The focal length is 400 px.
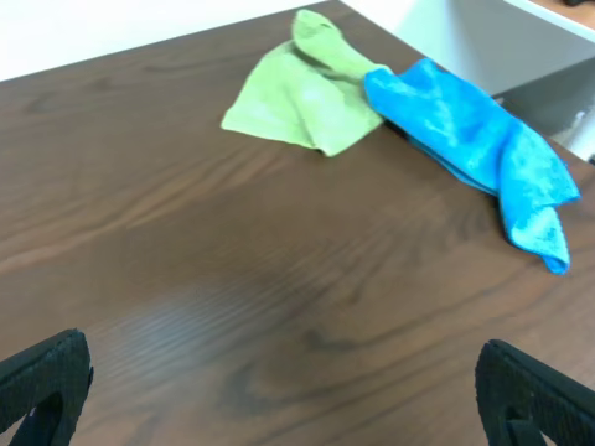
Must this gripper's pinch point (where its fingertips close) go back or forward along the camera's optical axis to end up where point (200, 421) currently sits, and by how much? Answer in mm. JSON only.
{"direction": "forward", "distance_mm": 193}

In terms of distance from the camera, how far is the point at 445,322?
1.135 ft

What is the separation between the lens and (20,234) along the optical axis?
1.255 feet

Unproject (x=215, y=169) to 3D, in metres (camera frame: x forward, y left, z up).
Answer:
(0.450, 0.093, 0.061)

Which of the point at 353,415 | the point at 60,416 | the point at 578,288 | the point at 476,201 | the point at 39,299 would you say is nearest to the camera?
the point at 60,416

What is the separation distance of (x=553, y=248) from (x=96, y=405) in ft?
1.358

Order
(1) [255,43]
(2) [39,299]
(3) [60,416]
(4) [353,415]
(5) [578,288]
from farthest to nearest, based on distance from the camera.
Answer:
(1) [255,43], (5) [578,288], (2) [39,299], (4) [353,415], (3) [60,416]

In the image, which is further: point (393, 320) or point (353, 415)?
point (393, 320)

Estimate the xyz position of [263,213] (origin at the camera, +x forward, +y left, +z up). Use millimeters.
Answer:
(413, 35, 10)

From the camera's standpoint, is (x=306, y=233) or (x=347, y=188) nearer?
(x=306, y=233)

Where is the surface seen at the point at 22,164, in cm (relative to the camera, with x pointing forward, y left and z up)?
(44.4, 31.4, 6.7)

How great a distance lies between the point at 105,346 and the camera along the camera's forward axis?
0.318m

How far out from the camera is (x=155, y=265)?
36.8 cm

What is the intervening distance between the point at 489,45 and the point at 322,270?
1.052m

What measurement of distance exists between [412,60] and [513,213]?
1.075 ft

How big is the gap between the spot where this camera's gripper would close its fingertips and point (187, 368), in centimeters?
24.5

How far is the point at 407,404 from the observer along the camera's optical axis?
0.302m

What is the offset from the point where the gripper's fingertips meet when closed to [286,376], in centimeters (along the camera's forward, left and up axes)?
(21.7, 0.4, -8.4)

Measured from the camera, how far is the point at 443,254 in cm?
39.0

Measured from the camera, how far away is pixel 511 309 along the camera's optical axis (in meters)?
0.357

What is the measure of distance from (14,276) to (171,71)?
35.5 centimetres

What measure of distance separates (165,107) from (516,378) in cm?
52.1

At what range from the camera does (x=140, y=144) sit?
1.546ft

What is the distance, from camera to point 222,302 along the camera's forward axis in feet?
1.141

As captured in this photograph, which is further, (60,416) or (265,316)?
(265,316)

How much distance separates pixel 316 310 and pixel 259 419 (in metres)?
0.099

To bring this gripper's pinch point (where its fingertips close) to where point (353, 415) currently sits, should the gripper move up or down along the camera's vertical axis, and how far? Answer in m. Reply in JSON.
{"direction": "down", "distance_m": 0.107}
